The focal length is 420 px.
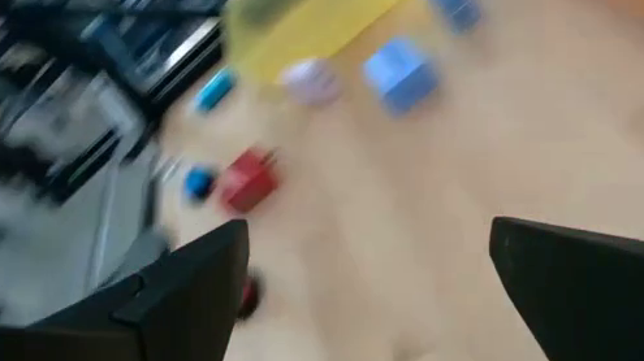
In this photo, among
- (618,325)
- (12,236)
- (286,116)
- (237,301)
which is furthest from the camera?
(12,236)

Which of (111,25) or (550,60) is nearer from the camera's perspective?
(550,60)

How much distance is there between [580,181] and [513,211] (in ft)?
0.13

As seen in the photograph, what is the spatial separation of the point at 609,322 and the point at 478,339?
0.18 m

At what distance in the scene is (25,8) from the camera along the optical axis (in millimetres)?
557

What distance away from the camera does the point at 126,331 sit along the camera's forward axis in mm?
58

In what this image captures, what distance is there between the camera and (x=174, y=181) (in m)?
0.55

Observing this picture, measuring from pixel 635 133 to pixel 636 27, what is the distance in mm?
81

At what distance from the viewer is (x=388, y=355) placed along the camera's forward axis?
0.849 feet

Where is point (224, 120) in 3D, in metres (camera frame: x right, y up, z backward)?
(-0.126, 0.079, -0.550)

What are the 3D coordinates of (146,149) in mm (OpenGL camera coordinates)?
(-272, 48, -660)

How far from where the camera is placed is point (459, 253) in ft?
0.86

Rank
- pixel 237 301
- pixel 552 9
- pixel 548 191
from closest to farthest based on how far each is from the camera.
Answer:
pixel 237 301 < pixel 548 191 < pixel 552 9

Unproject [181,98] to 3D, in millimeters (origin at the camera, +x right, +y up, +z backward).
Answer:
(-225, 133, -678)

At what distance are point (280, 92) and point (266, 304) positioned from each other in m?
0.25

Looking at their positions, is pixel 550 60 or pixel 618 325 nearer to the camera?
pixel 618 325

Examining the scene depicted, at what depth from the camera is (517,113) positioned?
0.933 ft

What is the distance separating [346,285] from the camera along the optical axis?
30.4 cm

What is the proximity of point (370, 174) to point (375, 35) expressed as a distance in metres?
0.17

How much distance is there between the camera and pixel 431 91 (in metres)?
0.34

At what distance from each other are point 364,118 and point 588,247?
311 millimetres

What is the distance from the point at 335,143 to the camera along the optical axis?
0.39 m
